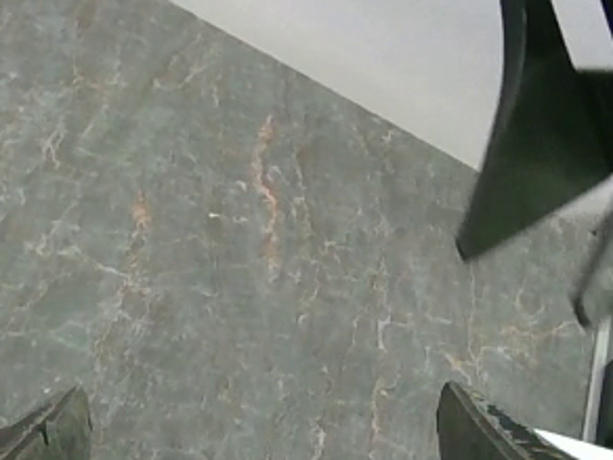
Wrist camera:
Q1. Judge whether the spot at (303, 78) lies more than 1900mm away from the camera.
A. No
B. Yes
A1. A. No

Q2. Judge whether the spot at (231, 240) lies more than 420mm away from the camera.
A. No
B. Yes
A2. B. Yes

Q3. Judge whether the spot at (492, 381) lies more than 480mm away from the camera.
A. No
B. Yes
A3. B. Yes

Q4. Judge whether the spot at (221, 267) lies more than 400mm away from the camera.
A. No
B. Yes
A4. B. Yes

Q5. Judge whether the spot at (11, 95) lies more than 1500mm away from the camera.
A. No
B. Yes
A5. A. No

